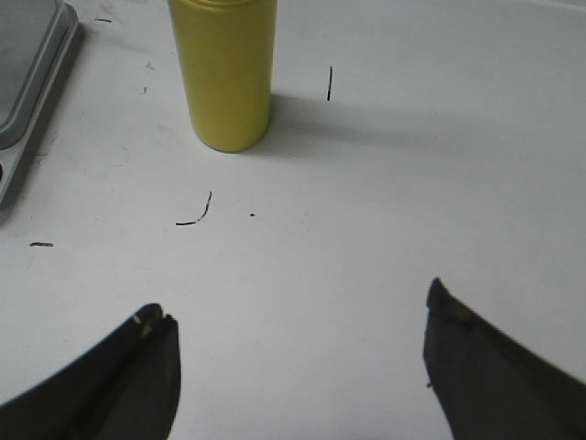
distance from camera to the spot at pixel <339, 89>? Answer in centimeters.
40.0
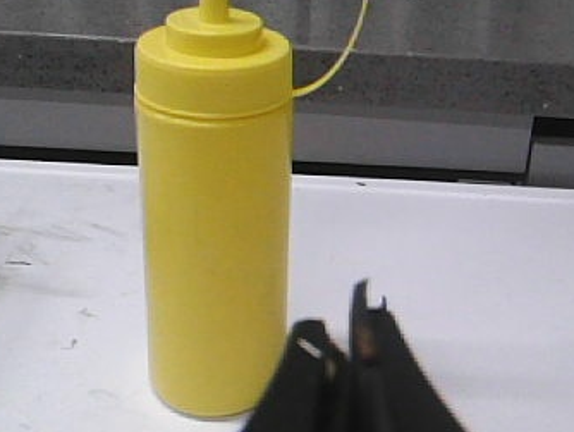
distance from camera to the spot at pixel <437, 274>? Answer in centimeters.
49.3
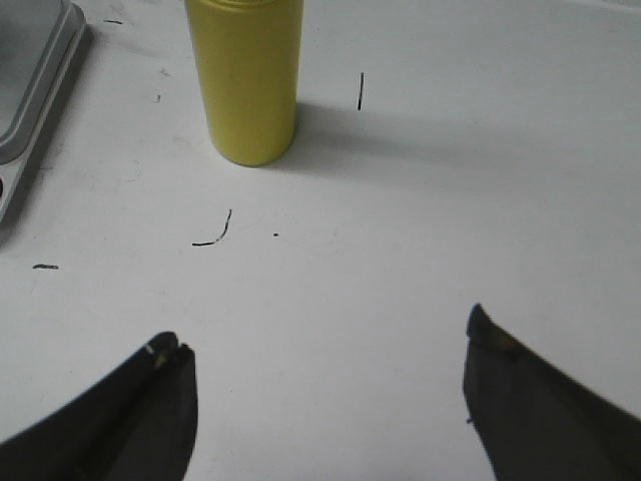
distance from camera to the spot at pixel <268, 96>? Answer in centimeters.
30.0
